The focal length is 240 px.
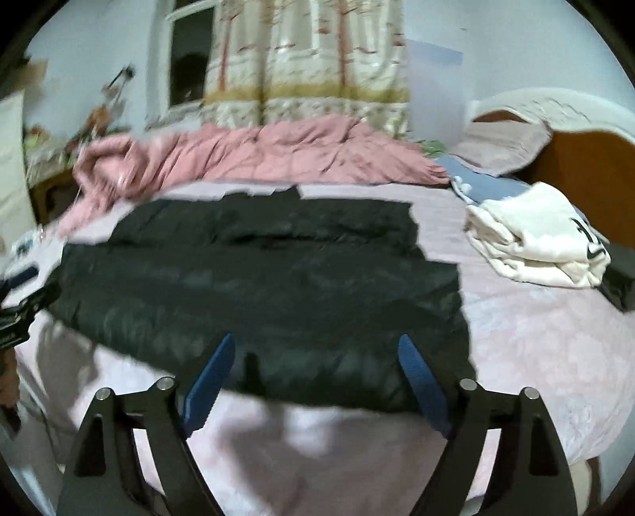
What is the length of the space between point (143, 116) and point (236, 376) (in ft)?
6.644

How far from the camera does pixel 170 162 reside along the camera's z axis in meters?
0.689

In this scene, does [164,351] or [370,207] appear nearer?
[164,351]

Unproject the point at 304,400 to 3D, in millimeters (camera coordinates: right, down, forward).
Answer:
(-7, 83, 138)

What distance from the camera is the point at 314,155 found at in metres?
0.692

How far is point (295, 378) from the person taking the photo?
136 millimetres

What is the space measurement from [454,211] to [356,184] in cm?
28.1

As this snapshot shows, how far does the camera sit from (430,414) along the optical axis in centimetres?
7.0

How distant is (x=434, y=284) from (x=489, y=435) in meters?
0.136

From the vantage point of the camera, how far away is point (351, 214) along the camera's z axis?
1.021 ft

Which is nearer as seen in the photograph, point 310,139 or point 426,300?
point 426,300

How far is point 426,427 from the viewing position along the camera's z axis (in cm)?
12.7

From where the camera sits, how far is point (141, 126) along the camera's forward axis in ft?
4.068

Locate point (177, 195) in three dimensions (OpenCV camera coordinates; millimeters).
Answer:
(-424, -218, 632)

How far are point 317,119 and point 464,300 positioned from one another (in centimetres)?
87.5

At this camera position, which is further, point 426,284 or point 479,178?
point 479,178

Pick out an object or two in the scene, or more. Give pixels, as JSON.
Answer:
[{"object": "dark box", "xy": [621, 274]}, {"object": "wooden headboard", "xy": [587, 175]}]

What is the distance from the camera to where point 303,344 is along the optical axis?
0.487ft
